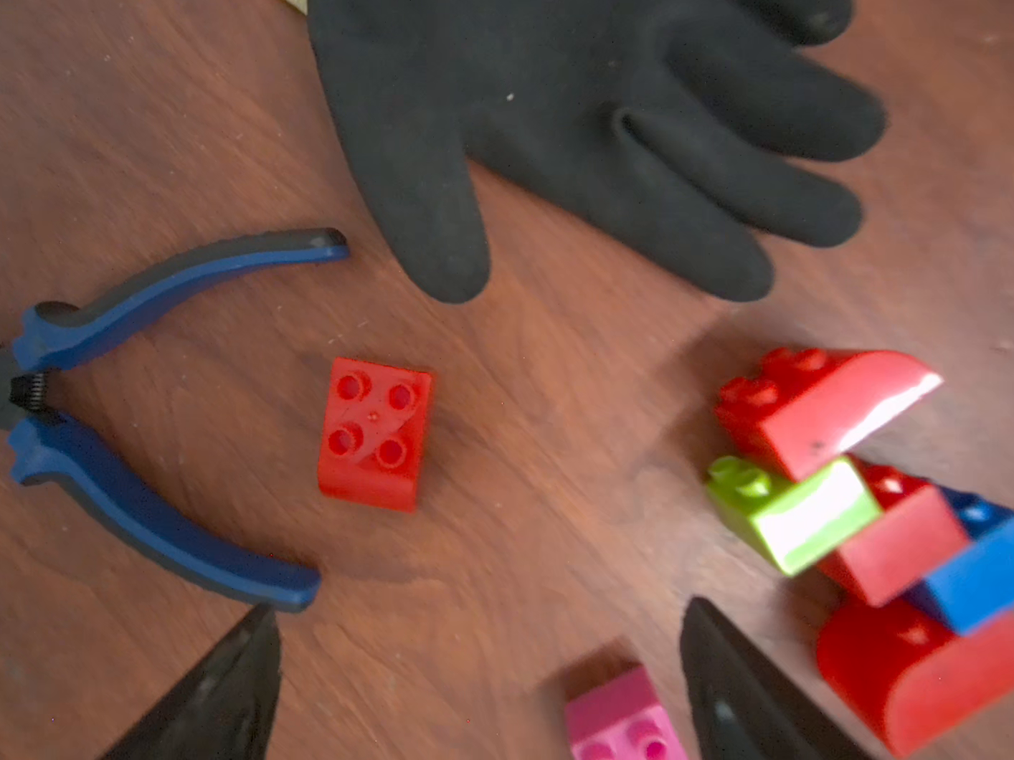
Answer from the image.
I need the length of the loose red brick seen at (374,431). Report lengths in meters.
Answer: I'd put the loose red brick seen at (374,431) at 0.044 meters.
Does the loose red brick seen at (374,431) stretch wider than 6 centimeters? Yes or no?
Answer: No.
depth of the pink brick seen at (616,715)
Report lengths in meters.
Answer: 0.157 meters.
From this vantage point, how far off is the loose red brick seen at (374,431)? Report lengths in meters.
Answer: 0.155 meters from the camera.
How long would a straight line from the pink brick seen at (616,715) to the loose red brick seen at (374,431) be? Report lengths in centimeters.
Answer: About 11.7 centimeters apart.
